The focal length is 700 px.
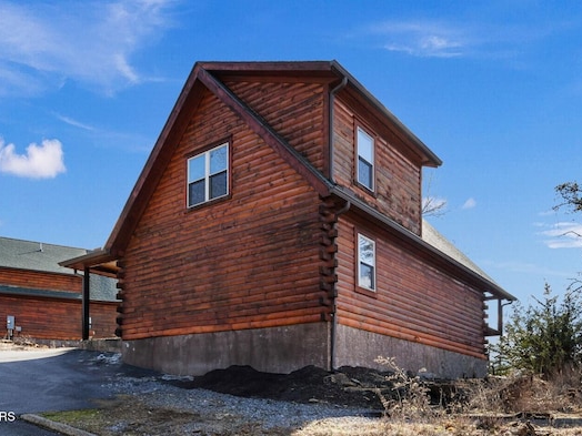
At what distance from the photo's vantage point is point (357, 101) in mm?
19022

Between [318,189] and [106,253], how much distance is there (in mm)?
9066

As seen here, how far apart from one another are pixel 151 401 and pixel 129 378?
12.8ft

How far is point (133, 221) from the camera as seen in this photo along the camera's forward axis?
22.1 m

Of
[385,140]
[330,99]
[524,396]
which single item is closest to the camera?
[524,396]

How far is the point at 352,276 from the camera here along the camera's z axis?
17361 millimetres

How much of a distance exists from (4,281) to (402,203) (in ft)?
89.6

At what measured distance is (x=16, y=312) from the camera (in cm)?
3943

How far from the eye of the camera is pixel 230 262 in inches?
734

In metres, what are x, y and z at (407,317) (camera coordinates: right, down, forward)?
(3.34, 2.87, 20.11)

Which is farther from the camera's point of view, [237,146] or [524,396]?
[237,146]

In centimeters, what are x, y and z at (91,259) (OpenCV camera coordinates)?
(-678, 140, 2358)

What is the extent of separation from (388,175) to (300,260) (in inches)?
216

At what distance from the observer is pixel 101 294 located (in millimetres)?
41945

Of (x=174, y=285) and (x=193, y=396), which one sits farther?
(x=174, y=285)

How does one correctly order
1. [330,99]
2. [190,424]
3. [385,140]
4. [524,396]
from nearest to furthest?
[190,424] → [524,396] → [330,99] → [385,140]

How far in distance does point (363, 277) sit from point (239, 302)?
3284 millimetres

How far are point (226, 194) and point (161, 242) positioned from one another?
313cm

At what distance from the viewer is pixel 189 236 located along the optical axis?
20150 mm

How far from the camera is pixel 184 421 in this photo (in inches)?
487

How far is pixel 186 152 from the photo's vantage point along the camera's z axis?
20865 millimetres

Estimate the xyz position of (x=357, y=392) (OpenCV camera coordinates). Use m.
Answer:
(1.43, 3.78, 15.13)

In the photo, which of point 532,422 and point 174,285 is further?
point 174,285
